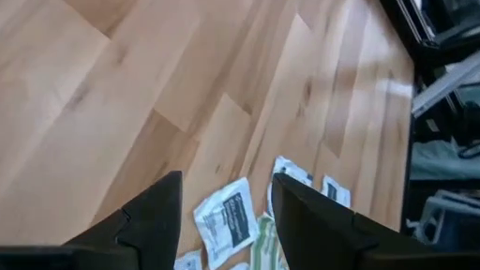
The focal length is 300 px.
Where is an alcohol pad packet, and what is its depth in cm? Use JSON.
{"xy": [223, 215], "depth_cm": 22.2}
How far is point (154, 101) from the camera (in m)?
0.196
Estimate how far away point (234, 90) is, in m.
0.244
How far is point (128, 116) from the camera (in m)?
0.183
